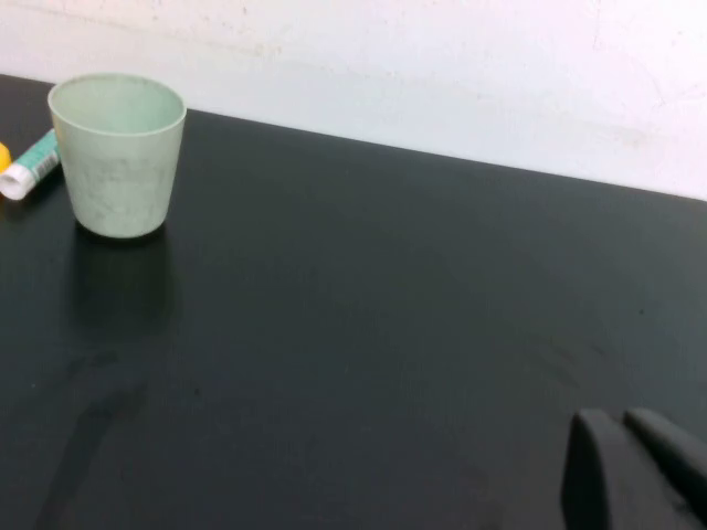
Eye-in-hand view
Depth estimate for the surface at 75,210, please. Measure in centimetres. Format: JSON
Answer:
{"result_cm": 45.1}
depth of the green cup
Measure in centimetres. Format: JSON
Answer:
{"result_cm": 39.9}
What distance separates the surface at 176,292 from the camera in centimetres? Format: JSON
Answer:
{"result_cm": 42.8}
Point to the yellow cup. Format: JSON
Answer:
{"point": null}
